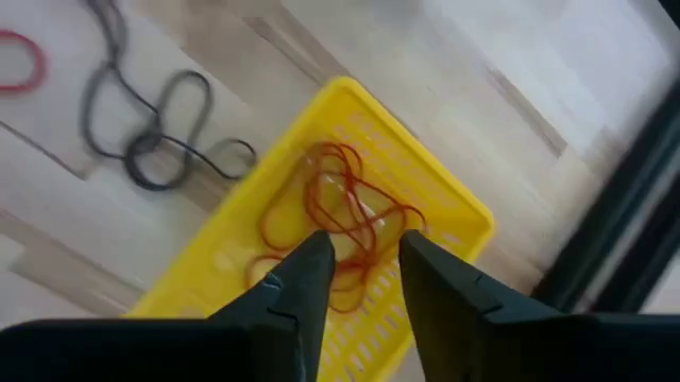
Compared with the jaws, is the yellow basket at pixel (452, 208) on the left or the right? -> right
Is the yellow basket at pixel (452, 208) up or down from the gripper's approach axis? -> down
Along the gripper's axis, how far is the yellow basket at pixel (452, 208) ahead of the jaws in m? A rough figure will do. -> 0.08
